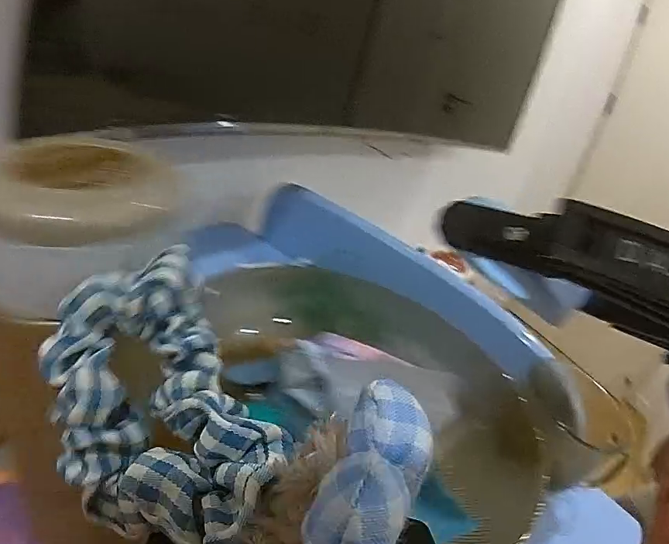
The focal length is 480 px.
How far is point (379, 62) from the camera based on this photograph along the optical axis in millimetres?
469

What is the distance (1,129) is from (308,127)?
274mm

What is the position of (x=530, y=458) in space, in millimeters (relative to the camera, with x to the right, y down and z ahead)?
(148, 131, 312)

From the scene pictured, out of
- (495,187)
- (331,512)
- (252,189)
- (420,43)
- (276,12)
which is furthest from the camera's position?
(495,187)

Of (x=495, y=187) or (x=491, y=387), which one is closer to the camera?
(x=491, y=387)

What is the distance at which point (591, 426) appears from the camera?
1.250 ft

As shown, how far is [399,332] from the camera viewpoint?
41.2 centimetres

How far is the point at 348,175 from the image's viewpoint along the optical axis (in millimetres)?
754

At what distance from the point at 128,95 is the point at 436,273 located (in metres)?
0.340

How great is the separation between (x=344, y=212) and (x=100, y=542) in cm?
44.3

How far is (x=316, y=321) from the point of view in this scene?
401 millimetres

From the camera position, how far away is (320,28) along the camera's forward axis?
1.252 ft

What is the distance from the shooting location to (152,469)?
82 millimetres

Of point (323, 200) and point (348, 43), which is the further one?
point (323, 200)

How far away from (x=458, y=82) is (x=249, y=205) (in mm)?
339

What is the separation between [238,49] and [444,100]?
0.370 m

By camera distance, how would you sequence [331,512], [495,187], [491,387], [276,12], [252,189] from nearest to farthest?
[331,512]
[276,12]
[491,387]
[252,189]
[495,187]

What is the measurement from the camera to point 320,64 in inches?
15.99

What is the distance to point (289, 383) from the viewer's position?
31.8 centimetres

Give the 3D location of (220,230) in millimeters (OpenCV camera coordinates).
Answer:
(-142, -54, 589)

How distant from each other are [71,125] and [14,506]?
232 millimetres

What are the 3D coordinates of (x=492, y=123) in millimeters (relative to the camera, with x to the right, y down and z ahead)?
(284, -274, 800)
